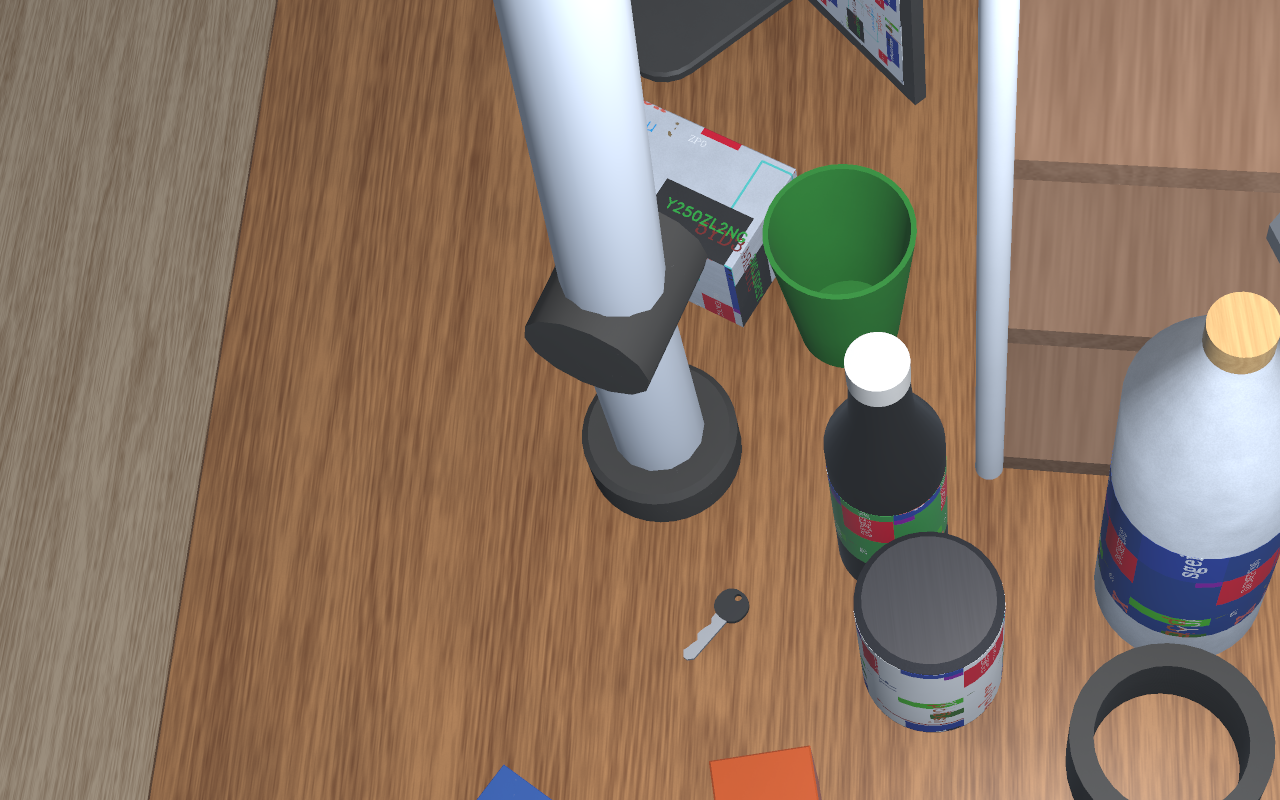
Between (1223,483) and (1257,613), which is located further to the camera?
(1257,613)

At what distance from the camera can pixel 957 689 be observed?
108.8 cm

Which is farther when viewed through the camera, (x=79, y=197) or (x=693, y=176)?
(x=79, y=197)

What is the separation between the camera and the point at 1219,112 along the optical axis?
0.907m

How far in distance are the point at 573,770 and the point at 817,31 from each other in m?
0.481

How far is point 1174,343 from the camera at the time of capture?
942mm

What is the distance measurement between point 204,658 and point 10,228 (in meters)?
1.243

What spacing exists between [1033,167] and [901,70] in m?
0.300

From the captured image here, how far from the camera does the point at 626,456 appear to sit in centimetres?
119.9

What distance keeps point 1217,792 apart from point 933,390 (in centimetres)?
26.9

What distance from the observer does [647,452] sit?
117.8 centimetres

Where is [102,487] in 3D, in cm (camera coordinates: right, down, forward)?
(-54.1, 8.8, 220.4)

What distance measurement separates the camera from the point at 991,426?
1144mm

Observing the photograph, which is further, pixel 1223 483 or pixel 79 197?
pixel 79 197

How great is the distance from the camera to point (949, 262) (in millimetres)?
1268

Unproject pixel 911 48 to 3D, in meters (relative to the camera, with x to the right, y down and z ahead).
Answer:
(0.145, -0.188, 1.170)

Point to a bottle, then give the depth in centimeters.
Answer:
(1195, 481), 94.3 centimeters

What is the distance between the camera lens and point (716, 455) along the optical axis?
1200 millimetres
